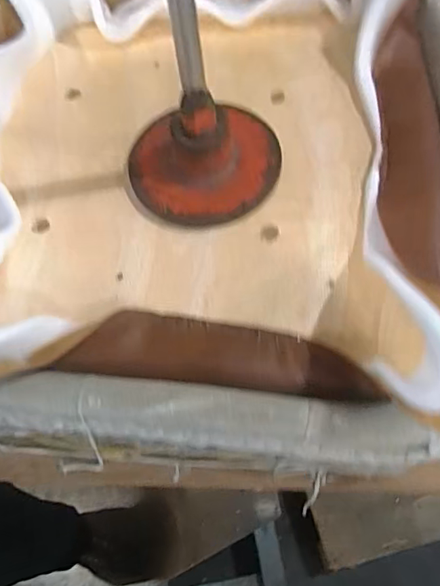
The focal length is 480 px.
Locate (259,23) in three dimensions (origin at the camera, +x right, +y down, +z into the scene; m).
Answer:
(0.046, -0.298, 0.624)

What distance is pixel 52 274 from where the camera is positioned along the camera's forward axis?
1.545 feet

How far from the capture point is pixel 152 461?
40.6cm

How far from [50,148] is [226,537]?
92.3cm

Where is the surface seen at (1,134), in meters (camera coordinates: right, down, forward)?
(-0.225, -0.155, 0.549)

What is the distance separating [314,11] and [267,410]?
0.482 metres

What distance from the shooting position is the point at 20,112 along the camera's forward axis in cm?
56.4

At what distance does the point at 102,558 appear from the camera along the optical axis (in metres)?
0.986

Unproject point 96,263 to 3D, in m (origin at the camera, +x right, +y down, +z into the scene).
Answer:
(-0.116, -0.022, 0.471)

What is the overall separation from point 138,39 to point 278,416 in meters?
0.470

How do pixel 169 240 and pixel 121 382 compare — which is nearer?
pixel 121 382

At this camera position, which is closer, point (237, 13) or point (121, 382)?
point (121, 382)

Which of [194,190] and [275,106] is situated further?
[275,106]

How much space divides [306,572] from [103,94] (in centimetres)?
116.7

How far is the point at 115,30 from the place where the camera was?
62.0cm

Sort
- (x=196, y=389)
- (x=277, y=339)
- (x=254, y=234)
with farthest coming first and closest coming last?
(x=254, y=234) → (x=277, y=339) → (x=196, y=389)

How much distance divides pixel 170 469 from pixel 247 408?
10.1 cm

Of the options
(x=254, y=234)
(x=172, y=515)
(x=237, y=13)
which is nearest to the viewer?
(x=254, y=234)

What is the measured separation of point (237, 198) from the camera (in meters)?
0.475

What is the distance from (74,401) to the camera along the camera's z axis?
0.375m

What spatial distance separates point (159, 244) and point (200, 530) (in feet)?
2.708

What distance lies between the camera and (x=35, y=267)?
47.4 cm

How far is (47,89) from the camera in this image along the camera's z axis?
58.5cm
